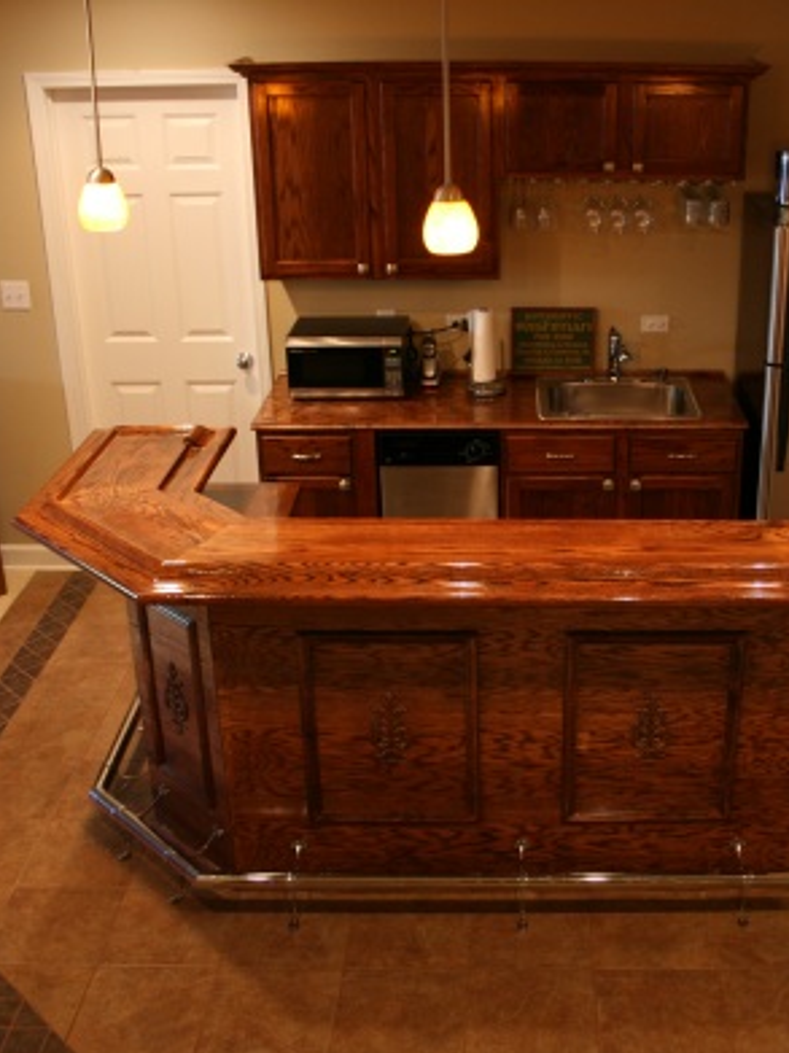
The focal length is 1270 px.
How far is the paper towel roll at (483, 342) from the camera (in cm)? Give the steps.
Edge pixels: (482, 309), (484, 384)
Physical span ≈ 29.9 cm
Span in the image = √((484 - 482)² + (384 - 309)²) = 75 px
Distance from the camera = focal length · physical span / span in the image = 1270 · 29.9 / 75 = 506.3 cm
